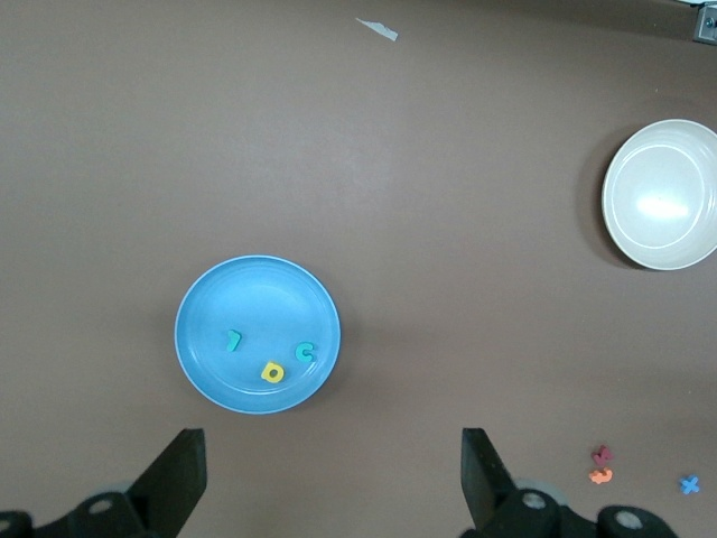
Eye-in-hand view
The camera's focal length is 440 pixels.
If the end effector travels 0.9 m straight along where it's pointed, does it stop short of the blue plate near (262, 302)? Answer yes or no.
no

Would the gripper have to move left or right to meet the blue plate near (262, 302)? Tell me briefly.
Left, that's it.

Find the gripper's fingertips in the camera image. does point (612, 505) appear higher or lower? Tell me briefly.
In the camera image, point (612, 505) appears lower than the gripper's fingertips.

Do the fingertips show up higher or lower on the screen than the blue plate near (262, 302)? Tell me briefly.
The fingertips are lower in the picture.

